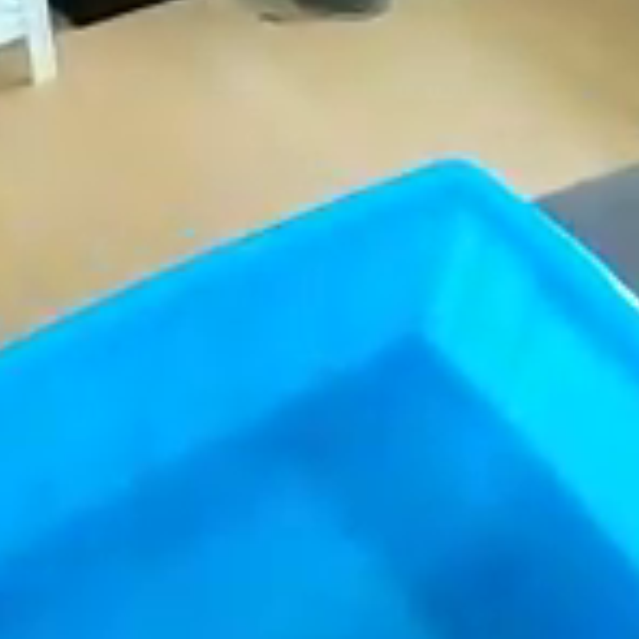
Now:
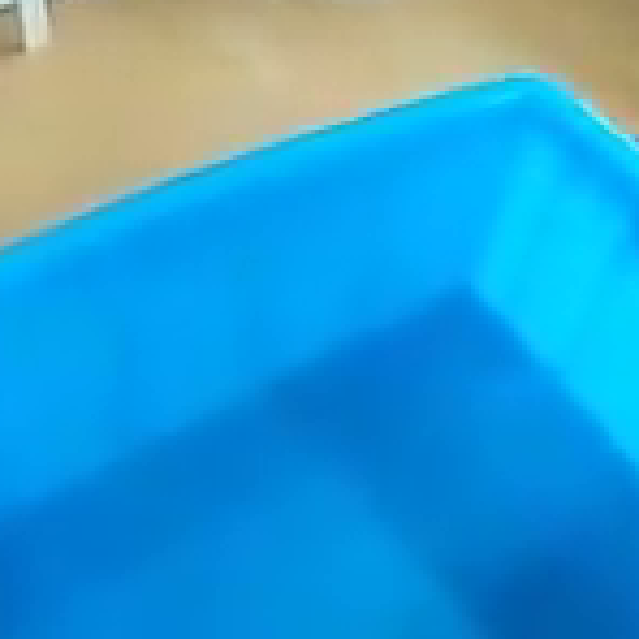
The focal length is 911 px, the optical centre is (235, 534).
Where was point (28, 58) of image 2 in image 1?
[36, 90]
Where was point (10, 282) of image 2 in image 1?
[51, 367]
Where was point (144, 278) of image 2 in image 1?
[153, 357]
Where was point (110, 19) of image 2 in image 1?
[115, 49]
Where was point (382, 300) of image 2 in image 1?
[348, 357]
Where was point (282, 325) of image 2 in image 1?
[265, 384]
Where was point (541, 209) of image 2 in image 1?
[479, 276]
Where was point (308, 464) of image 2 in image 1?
[290, 494]
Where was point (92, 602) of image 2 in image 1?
[119, 609]
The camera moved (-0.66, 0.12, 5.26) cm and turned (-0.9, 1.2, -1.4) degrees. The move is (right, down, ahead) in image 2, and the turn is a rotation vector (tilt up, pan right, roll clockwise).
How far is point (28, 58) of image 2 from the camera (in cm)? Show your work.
Same point in image 1: (36, 90)
Lens distortion: too large to triangulate
Depth by eye ≈ 144.7 cm
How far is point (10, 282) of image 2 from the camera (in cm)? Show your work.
Same point in image 1: (51, 367)
Lens distortion: too large to triangulate
Depth by eye ≈ 15.2 cm
